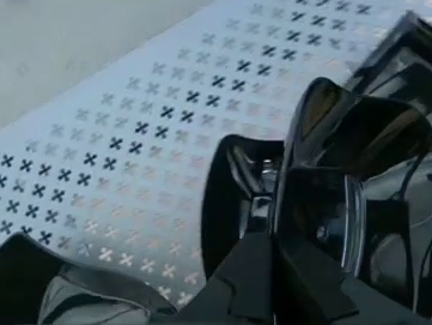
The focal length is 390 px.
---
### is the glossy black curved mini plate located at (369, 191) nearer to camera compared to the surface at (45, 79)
yes

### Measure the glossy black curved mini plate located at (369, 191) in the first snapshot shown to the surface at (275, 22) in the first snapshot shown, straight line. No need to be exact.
13 centimetres

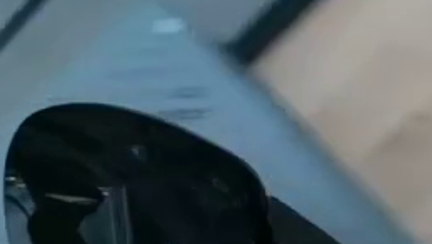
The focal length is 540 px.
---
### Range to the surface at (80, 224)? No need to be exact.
14 centimetres

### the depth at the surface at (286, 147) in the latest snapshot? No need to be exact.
24 centimetres

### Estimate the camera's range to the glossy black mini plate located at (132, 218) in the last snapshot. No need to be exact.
13 centimetres

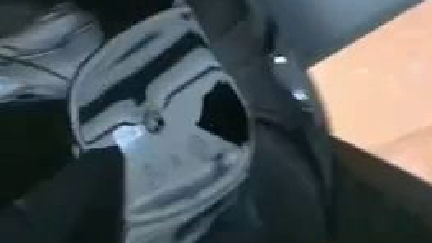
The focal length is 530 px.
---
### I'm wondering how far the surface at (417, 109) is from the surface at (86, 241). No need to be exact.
22 centimetres

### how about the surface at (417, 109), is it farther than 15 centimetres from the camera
yes

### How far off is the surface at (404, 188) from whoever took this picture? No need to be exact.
8 centimetres

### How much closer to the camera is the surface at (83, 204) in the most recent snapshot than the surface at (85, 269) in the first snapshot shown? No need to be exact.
10 centimetres

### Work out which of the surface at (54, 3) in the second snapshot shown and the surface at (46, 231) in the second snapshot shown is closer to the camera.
the surface at (46, 231) in the second snapshot shown

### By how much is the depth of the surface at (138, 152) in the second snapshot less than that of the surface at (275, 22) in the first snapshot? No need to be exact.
8 centimetres

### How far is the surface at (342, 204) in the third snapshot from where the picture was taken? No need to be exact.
9 centimetres

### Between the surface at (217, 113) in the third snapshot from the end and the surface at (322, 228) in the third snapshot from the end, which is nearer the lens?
the surface at (322, 228) in the third snapshot from the end

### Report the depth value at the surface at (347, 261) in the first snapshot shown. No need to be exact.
11 centimetres

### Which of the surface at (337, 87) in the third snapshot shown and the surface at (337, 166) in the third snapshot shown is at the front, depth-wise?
the surface at (337, 166) in the third snapshot shown

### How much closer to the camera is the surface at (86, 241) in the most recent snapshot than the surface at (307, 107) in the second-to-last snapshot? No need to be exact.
33 centimetres

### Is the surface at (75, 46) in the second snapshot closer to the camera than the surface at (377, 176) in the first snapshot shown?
no

